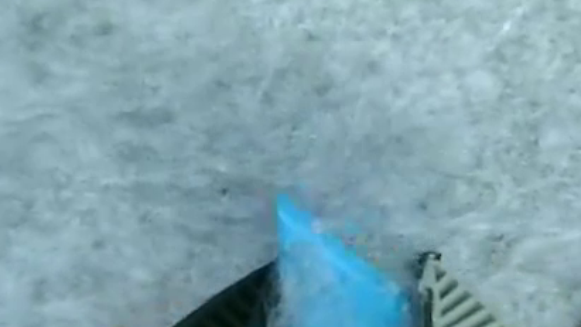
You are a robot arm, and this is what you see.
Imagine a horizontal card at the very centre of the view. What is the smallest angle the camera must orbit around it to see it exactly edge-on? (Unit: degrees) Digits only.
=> 67
